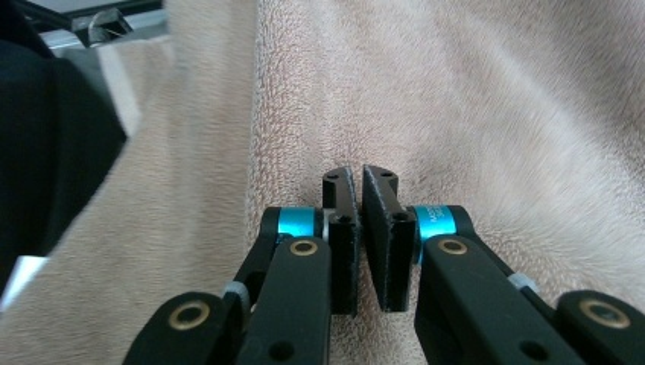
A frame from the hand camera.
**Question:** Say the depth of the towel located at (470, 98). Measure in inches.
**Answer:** 6.6 in.

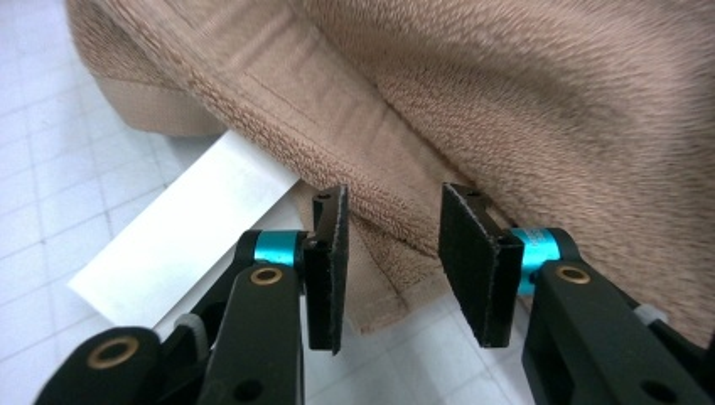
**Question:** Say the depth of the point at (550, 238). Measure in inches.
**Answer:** 3.0 in.

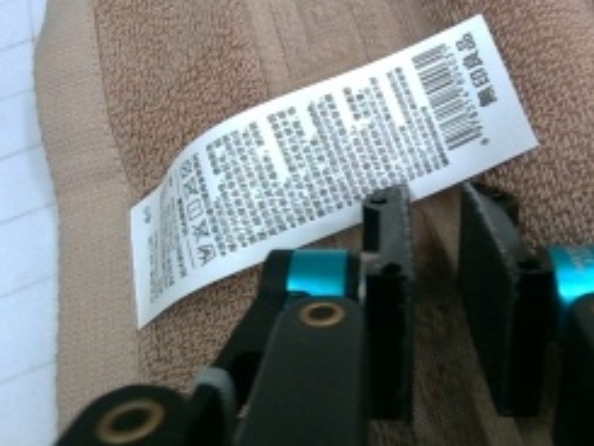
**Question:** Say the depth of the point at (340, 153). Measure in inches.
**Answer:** 4.3 in.

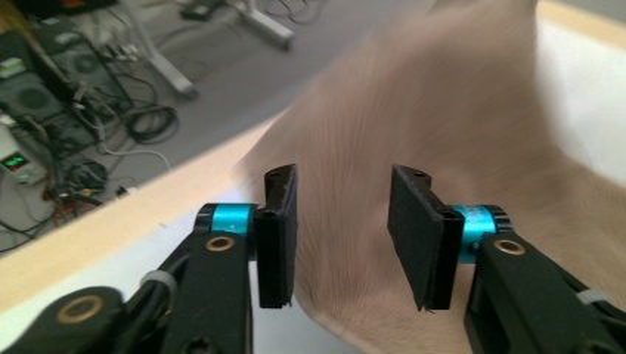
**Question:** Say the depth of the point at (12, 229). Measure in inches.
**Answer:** 44.1 in.

